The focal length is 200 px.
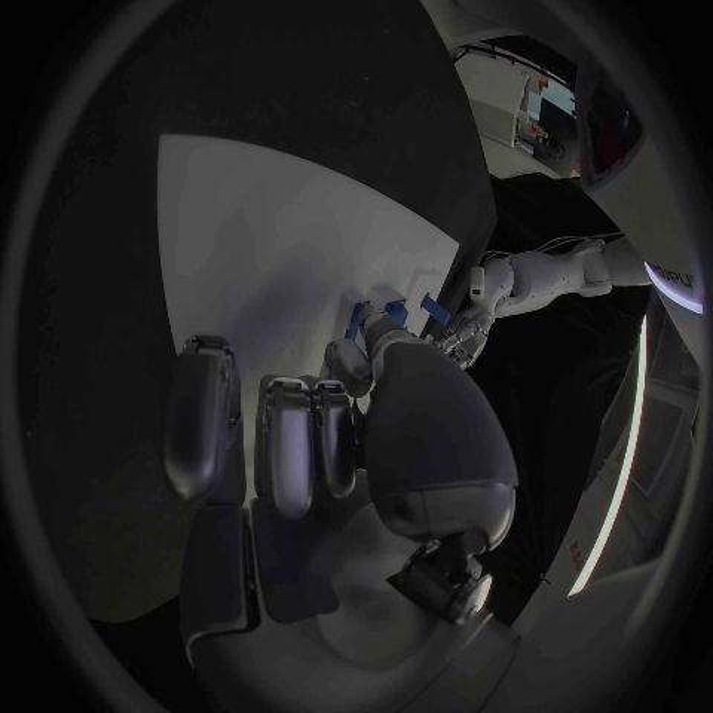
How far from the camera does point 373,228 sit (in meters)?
0.139

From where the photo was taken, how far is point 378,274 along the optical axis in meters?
0.172

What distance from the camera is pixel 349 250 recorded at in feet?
0.438
